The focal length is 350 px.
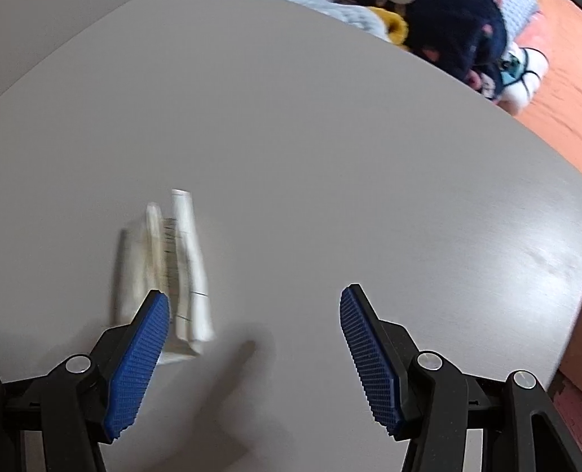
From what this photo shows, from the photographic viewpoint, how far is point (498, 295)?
165 mm

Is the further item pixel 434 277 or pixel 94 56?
pixel 94 56

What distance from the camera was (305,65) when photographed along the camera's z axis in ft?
0.765

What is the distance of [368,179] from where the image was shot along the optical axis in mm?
194

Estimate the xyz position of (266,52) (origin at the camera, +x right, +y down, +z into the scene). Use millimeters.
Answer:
(-16, -141, 241)

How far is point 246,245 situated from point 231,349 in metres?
0.054

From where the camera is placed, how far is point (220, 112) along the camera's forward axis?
216 millimetres

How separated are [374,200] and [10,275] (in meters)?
0.231

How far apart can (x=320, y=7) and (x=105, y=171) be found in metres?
0.319

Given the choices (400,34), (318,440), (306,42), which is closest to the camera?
(318,440)

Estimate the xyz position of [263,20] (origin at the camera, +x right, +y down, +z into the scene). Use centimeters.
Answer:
(-2.0, -18.7, 26.0)

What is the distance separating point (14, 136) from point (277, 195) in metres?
0.235

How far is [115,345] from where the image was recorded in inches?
3.17

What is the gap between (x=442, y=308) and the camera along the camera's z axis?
0.164m

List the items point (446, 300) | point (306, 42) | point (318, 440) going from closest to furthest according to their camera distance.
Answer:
point (318, 440) < point (446, 300) < point (306, 42)

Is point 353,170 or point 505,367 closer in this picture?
point 505,367

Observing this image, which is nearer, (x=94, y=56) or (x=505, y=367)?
(x=505, y=367)

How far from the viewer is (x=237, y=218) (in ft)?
0.606

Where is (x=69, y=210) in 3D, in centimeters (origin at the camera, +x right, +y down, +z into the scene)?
(-14.0, -1.4, 18.8)

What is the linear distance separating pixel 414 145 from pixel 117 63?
0.813ft

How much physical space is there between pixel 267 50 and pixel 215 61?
0.138 ft

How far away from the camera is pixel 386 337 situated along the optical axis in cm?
9.0

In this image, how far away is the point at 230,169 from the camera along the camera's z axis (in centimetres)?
19.7
